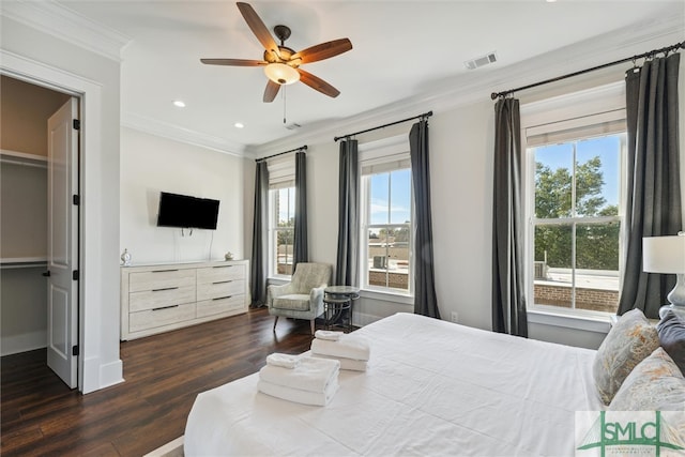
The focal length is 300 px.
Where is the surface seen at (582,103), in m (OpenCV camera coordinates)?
(2.19, -1.14, 2.70)

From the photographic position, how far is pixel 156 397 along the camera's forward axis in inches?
92.4

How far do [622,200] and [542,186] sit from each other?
0.61m

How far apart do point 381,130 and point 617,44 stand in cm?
232

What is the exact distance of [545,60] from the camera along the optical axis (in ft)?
8.91

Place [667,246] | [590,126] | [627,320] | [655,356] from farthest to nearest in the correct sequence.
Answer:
[590,126] > [667,246] > [627,320] > [655,356]

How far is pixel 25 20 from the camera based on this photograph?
7.00ft

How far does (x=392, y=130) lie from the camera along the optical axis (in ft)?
12.7

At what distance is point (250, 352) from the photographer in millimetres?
3256

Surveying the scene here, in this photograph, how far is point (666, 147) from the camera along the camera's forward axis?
221 cm

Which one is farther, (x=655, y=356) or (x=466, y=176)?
(x=466, y=176)

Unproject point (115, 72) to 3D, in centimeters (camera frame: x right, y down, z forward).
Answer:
(-197, -135, 256)

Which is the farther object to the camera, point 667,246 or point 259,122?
point 259,122

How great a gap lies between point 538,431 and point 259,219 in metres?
4.88

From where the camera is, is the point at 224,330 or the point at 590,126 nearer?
the point at 590,126

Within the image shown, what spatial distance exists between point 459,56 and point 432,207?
1527 mm

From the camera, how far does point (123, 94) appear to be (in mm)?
3443

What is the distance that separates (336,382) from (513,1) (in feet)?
8.98

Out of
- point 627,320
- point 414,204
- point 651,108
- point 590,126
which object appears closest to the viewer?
point 627,320

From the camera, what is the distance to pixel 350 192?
13.6 ft

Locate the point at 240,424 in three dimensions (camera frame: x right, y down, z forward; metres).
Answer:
(-0.38, 0.74, 1.11)

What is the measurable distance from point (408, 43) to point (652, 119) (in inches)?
76.8

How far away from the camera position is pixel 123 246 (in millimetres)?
4074
